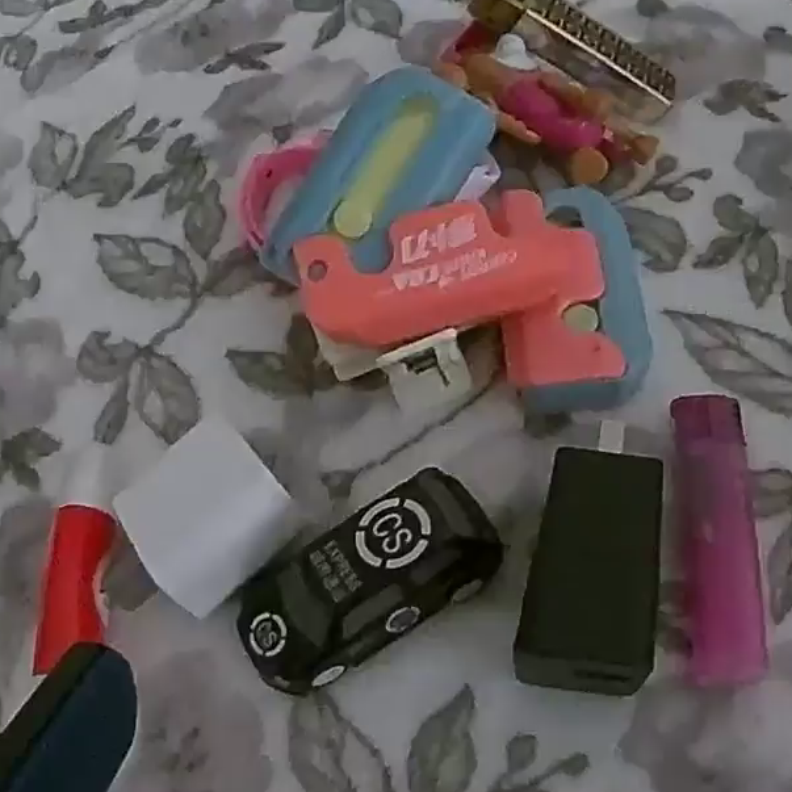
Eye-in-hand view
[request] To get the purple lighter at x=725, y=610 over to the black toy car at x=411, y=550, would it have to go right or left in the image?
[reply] left
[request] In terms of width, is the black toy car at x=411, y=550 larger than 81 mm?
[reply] no
